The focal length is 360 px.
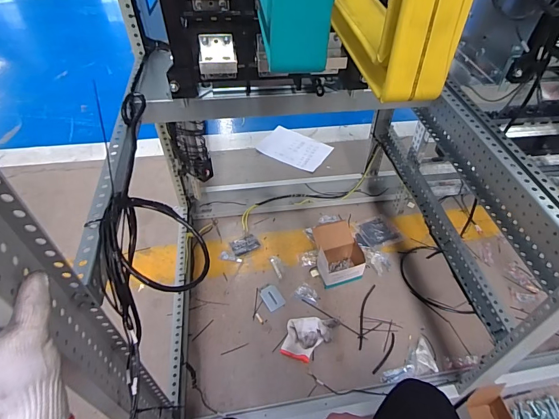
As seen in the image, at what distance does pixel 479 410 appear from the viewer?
0.86 meters

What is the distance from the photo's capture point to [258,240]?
123.5cm

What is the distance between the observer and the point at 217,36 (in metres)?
0.60

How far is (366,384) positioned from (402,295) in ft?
1.00

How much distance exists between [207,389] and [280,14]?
87.7 centimetres

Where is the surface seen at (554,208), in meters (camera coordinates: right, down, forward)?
(0.426, -0.001, 0.521)

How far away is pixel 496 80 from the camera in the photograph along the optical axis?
79.2 centimetres

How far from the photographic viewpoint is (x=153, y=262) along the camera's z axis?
1.18 meters

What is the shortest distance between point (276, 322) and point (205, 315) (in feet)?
0.68

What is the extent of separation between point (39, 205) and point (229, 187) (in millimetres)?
638

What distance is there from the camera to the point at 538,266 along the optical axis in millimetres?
606

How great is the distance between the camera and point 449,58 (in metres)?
0.31

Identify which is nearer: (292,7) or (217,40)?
(292,7)

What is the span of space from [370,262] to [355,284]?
100 millimetres

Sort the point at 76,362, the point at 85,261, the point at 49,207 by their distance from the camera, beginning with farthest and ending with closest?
the point at 49,207 → the point at 85,261 → the point at 76,362

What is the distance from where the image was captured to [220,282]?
1.13 metres

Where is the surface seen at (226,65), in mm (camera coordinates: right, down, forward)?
(-85, -238, 598)

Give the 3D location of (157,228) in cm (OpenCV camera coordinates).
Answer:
(-42.7, 6.7, 129.6)

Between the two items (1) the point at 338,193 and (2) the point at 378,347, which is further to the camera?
(1) the point at 338,193

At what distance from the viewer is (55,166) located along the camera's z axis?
1.48 metres

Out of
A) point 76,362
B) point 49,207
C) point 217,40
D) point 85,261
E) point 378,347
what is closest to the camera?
point 76,362

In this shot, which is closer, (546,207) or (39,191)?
(546,207)

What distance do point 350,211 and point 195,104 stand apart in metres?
0.70
